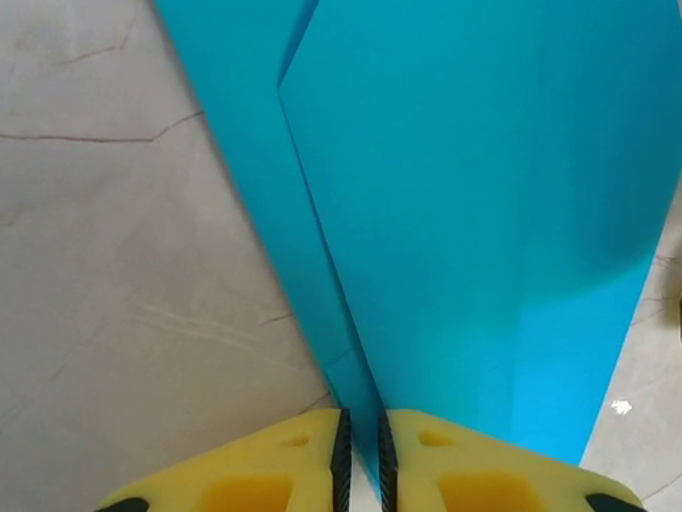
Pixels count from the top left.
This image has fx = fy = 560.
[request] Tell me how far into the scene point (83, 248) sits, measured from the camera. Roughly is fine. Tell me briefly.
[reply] 7 cm.
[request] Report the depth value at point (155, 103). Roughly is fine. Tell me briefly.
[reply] Looks like 7 cm.
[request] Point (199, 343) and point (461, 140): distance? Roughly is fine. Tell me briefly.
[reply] About 5 cm, straight-line.
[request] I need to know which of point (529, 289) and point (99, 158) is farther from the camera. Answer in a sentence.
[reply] I'd go with point (529, 289).
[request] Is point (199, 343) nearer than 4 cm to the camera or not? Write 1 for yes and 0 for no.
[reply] 0
